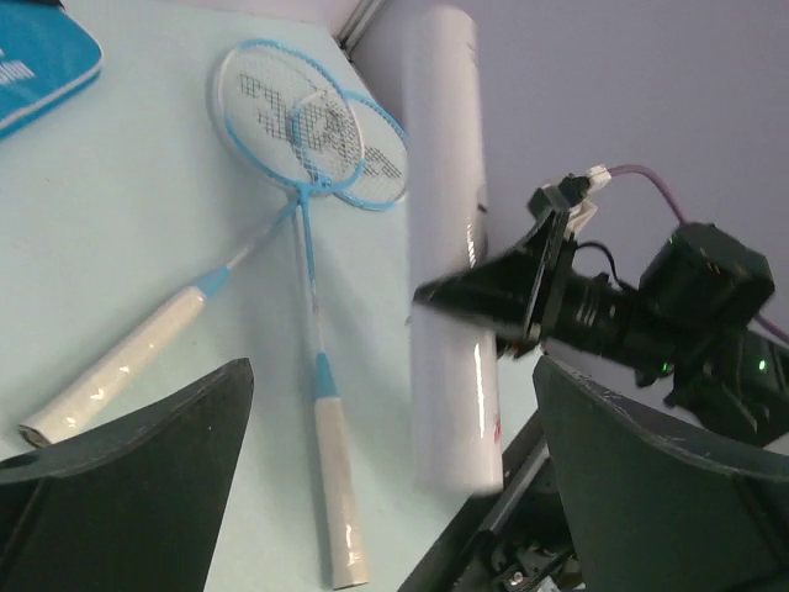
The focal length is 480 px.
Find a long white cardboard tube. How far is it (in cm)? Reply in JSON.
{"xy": [453, 354], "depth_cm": 33.0}
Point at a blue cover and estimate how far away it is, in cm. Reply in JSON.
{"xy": [51, 58], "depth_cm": 43.6}
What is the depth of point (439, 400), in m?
0.327
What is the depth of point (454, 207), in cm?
35.8
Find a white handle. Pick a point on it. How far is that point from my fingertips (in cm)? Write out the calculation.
Where the fingertips would meet: at (392, 356), depth ≈ 14.9 cm
White handle: at (64, 418), depth ≈ 31.8 cm
Ahead = object depth - fingertip depth = 31.8 - 14.9 = 16.9 cm
Right of the fingertips ≈ -22.1 cm
Down from the fingertips ≈ 6.2 cm
Distance = sqrt(ahead^2 + right^2 + down^2) = sqrt(16.9^2 + (-22.1)^2 + 6.2^2) = 28.5 cm
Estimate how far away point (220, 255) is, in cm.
47.4
